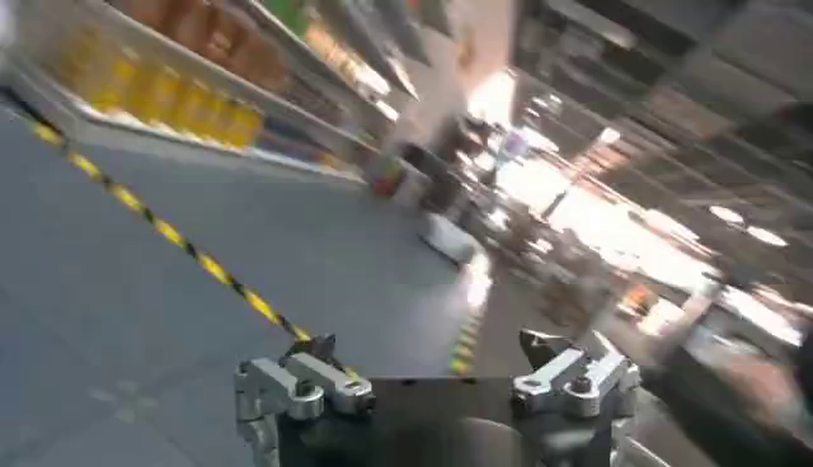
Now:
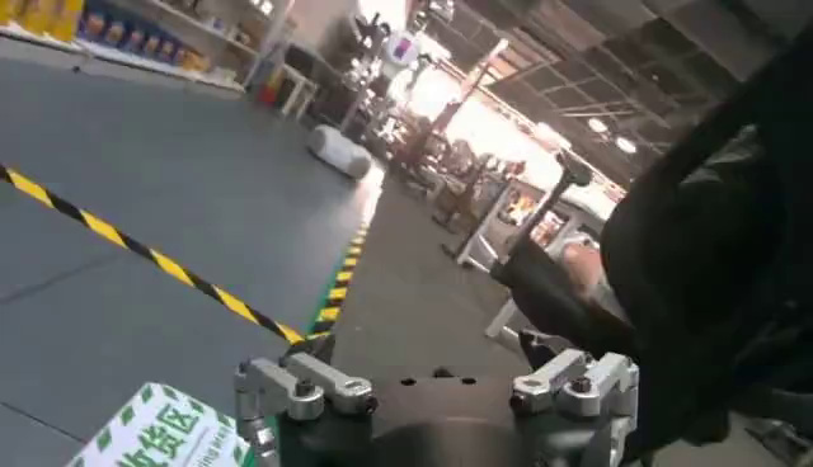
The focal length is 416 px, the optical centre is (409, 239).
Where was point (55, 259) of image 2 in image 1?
[234, 334]
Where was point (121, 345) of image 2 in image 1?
hidden
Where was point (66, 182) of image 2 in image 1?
[240, 265]
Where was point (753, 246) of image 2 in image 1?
out of view
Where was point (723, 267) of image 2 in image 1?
out of view
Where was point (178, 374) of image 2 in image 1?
hidden
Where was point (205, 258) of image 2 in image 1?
[342, 340]
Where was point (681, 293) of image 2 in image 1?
out of view
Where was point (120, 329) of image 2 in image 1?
hidden
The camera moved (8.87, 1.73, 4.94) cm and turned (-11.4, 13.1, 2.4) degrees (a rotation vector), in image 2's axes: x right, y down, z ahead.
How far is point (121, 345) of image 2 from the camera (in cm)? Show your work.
Same point in image 1: hidden, so can't triangulate
Depth ~ 67.4 cm
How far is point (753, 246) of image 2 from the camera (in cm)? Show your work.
Same point in image 1: out of view, so can't triangulate
Depth ~ 47.9 cm
